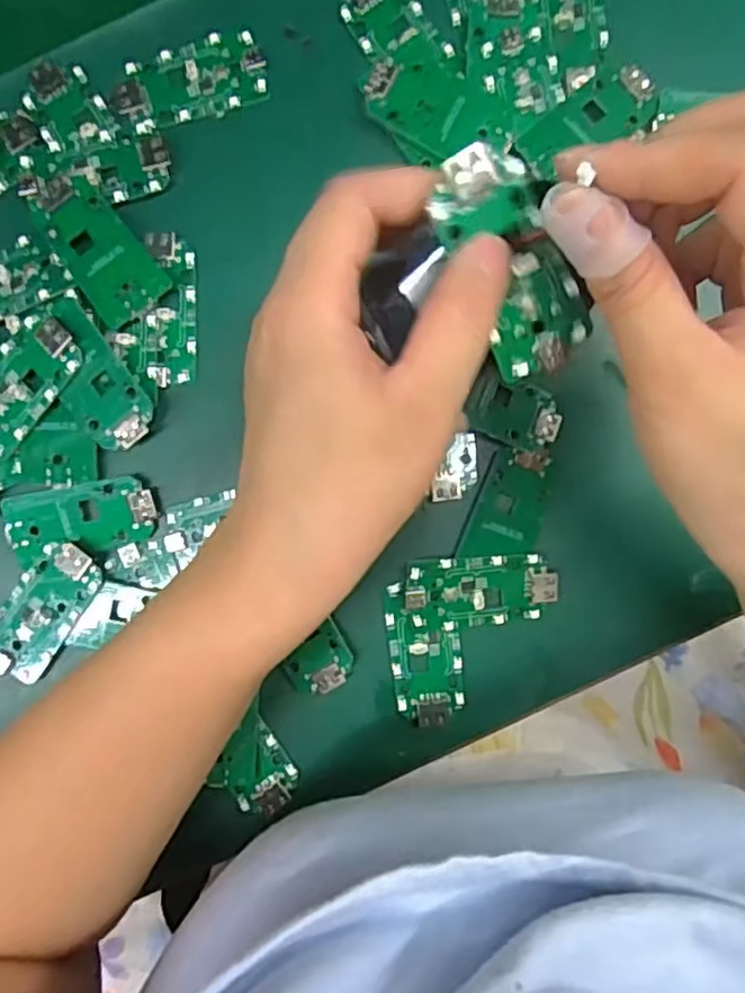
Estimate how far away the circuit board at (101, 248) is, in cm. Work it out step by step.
Edges: (49, 184), (144, 312)
Real size ~ 6.7 cm
Apparent size = sqrt((144 - 49)**2 + (312 - 184)**2) = 159 px
Focal length ~ 690 px
Distance from the camera = focal length * real size / apparent size = 690 * 6.7 / 159 = 29.1 cm
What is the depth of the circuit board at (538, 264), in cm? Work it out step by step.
Edges: (459, 151), (558, 367)
Real size ~ 6.8 cm
Apparent size = sqrt((558 - 459)**2 + (367 - 151)**2) = 238 px
Distance from the camera = focal length * real size / apparent size = 690 * 6.8 / 238 = 19.7 cm
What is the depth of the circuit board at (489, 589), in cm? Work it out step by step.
Edges: (401, 594), (559, 587)
Real size ~ 6.8 cm
Apparent size = sqrt((559 - 401)**2 + (594 - 587)**2) = 158 px
Distance from the camera = focal length * real size / apparent size = 690 * 6.8 / 158 = 29.7 cm
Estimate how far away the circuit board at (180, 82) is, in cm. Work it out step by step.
Edges: (114, 112), (265, 57)
Real size ~ 6.8 cm
Apparent size = sqrt((265 - 114)**2 + (112 - 57)**2) = 161 px
Distance from the camera = focal length * real size / apparent size = 690 * 6.8 / 161 = 29.1 cm
